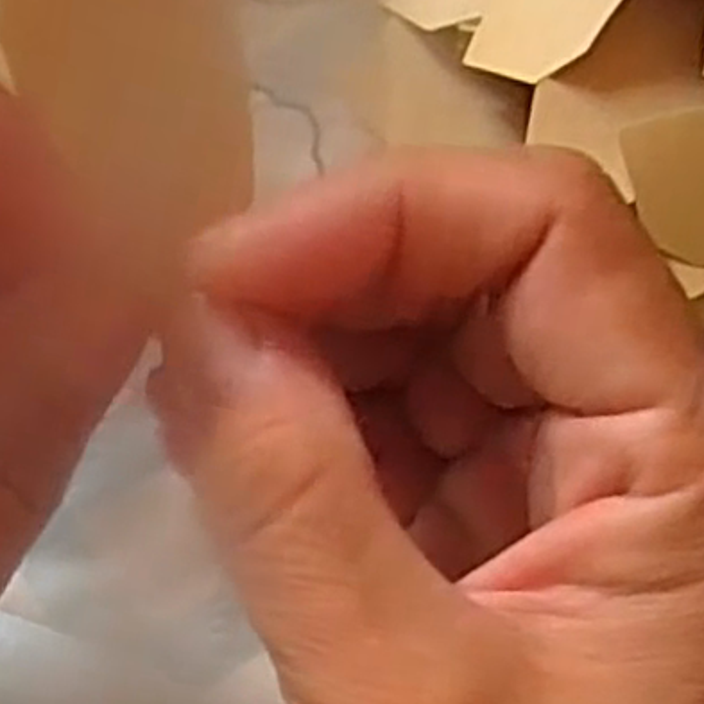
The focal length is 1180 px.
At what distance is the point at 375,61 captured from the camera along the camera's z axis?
232 millimetres

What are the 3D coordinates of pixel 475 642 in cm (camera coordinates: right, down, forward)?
(1.4, 3.2, 12.6)

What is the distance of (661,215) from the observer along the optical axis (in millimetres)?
207

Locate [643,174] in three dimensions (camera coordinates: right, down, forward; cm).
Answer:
(4.9, -2.9, 20.6)

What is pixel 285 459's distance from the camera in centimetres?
13.0

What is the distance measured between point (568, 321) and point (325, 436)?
0.030m

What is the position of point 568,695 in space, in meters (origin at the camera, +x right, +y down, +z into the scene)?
(0.023, 0.037, 0.124)

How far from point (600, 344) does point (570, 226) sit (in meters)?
0.013

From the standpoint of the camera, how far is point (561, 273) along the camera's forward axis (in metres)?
0.134

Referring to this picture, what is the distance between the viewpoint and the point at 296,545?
128 mm

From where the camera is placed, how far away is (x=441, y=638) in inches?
4.95

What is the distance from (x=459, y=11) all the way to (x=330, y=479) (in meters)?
0.125

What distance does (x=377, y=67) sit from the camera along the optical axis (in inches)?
9.14

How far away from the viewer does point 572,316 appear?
134 mm

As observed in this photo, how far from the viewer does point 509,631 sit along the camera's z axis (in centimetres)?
12.7
